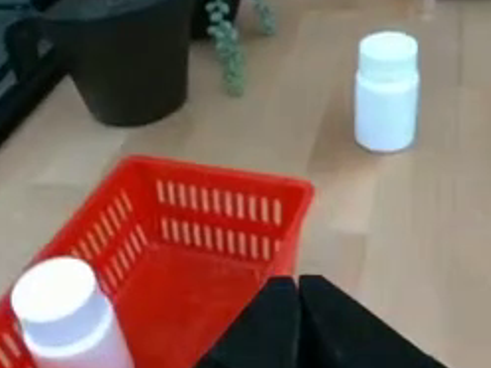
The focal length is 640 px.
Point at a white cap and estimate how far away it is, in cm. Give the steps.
Location: (60, 303)
Opposite edges: (19, 320), (98, 283)
Apparent size = √((98 - 19)² + (320 - 283)²) = 87 px
Physical size ≈ 3.4 cm
Depth = focal length · physical size / apparent size = 640 · 3.4 / 87 = 25.0 cm
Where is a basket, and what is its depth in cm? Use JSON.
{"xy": [183, 230], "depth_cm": 36.9}
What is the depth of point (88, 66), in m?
0.458
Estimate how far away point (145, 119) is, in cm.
49.3
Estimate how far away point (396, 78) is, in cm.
39.9
